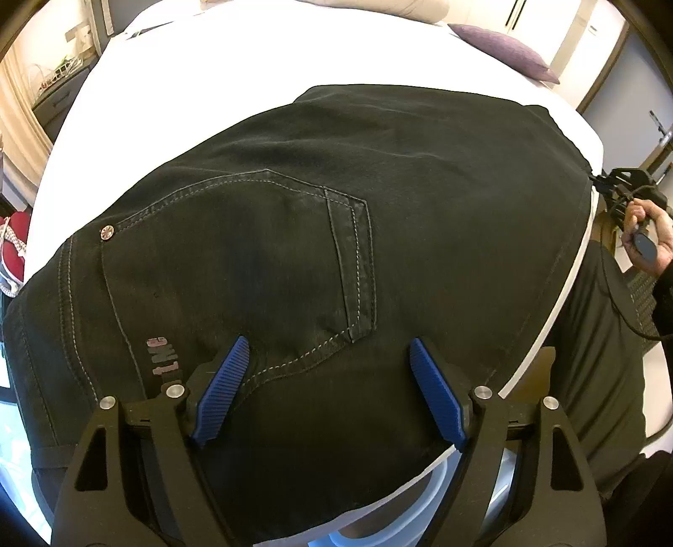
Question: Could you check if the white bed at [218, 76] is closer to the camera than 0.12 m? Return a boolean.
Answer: False

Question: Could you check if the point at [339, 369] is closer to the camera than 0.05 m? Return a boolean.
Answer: False

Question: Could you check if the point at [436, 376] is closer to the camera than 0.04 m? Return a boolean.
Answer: False

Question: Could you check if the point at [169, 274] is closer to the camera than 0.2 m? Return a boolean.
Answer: True

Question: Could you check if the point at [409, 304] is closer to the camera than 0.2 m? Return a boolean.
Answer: True

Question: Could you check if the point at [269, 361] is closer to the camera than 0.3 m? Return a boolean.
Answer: True

